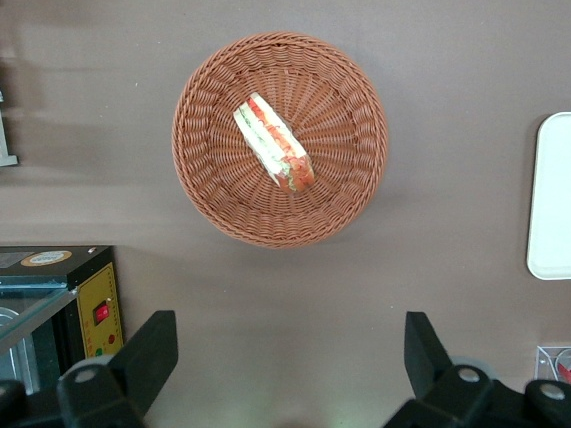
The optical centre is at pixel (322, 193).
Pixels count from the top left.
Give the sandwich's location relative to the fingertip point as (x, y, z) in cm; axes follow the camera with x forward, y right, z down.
31.4, -4.8, -11.3

